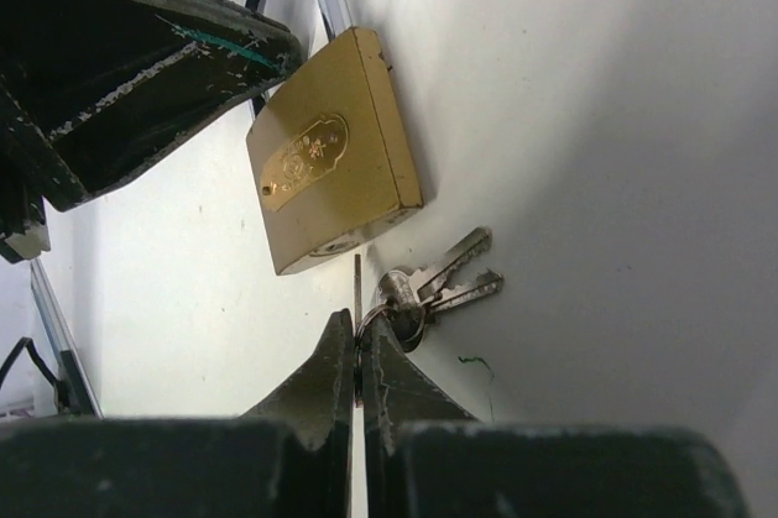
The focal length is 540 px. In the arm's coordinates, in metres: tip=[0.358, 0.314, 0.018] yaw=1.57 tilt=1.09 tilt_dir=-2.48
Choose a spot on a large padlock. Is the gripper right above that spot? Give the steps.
Large padlock: at (334, 169)
Where the gripper would land: (388, 316)
Gap right in the image ≈ -0.002 m
Gap up in the image ≈ 0.041 m
Image right, in the arm's axes = (cos(yaw), sin(yaw)) = (cos(1.57), sin(1.57)) = (0.001, 1.000)
Image up, in the arm's axes = (-sin(yaw), cos(yaw)) = (-1.000, 0.001)
Move = gap right × image right + gap up × image up = -0.002 × (0.001, 1.000) + 0.041 × (-1.000, 0.001) = (-0.041, -0.002) m
New position = tip + move = (0.358, 0.314) + (-0.041, -0.002) = (0.317, 0.312) m
Length of the move = √((-0.041)² + (-0.002)²) = 0.041 m
Lined up (within 0.02 m)? 0.041 ≥ 0.02, so no
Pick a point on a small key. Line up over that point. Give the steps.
Small key: at (417, 297)
Where the gripper would land: (388, 316)
Gap right in the image ≈ 0.014 m
Gap up in the image ≈ 0.007 m
Image right, in the arm's axes = (cos(yaw), sin(yaw)) = (cos(1.57), sin(1.57)) = (0.001, 1.000)
Image up, in the arm's axes = (-sin(yaw), cos(yaw)) = (-1.000, 0.001)
Move = gap right × image right + gap up × image up = 0.014 × (0.001, 1.000) + 0.007 × (-1.000, 0.001) = (-0.007, 0.014) m
New position = tip + move = (0.358, 0.314) + (-0.007, 0.014) = (0.351, 0.328) m
Length of the move = √((-0.007)² + 0.014²) = 0.016 m
Lined up before the move (within 0.02 m)? 0.016 < 0.02, so yes
